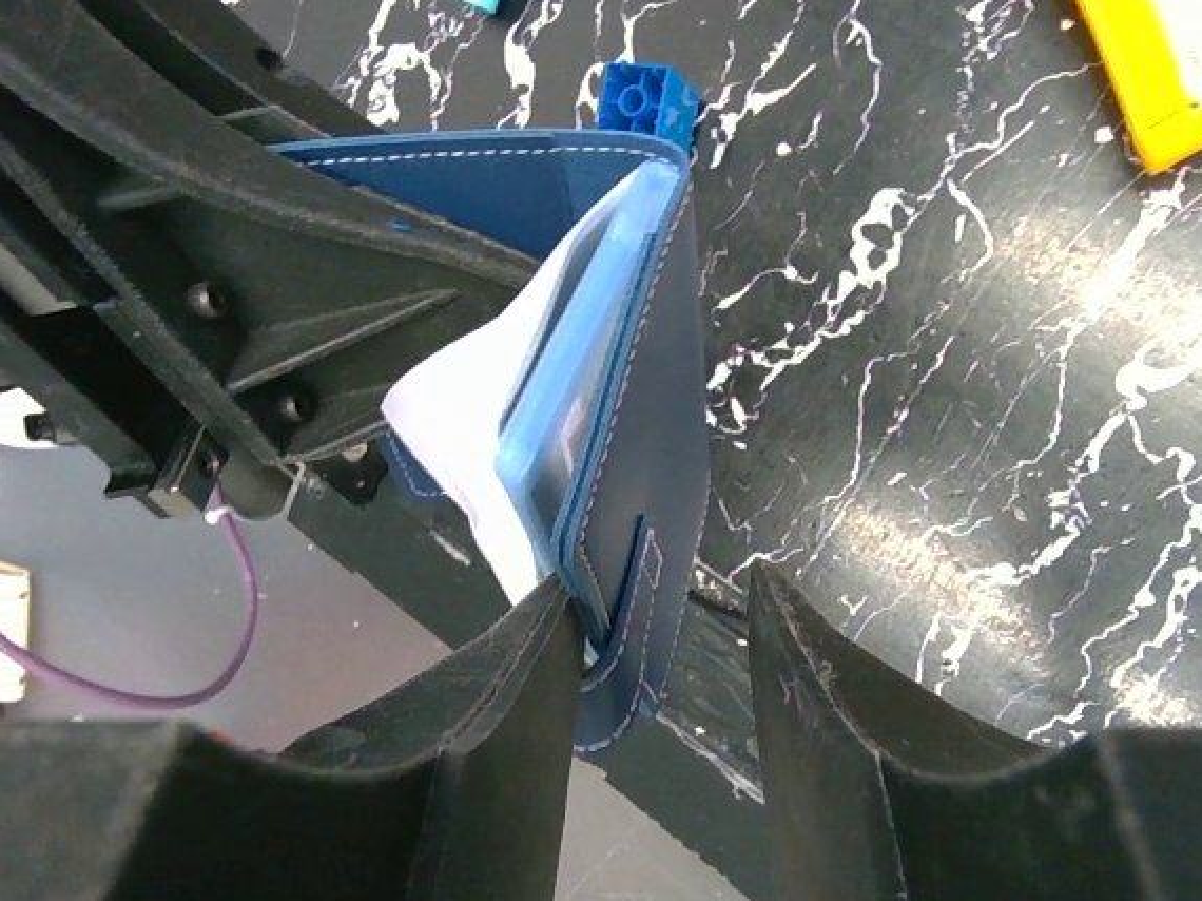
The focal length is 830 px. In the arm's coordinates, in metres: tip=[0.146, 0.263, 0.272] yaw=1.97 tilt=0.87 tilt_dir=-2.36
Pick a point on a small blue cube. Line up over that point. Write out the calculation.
Small blue cube: at (646, 98)
Spot straight below the gripper: (898, 483)
Gap right in the image ≈ -0.108 m
Gap up in the image ≈ 0.174 m
Image right, in the arm's axes = (cos(yaw), sin(yaw)) = (cos(1.97), sin(1.97)) = (-0.389, 0.921)
Image up, in the arm's axes = (-sin(yaw), cos(yaw)) = (-0.921, -0.389)
Move = gap right * image right + gap up * image up = -0.108 * (-0.389, 0.921) + 0.174 * (-0.921, -0.389) = (-0.118, -0.167) m
New position = tip + move = (0.146, 0.263) + (-0.118, -0.167) = (0.028, 0.096) m
Distance to move = sqrt((-0.118)^2 + (-0.167)^2) = 0.204 m
Lined up to begin with (within 0.02 m)? 0.204 >= 0.02, so no
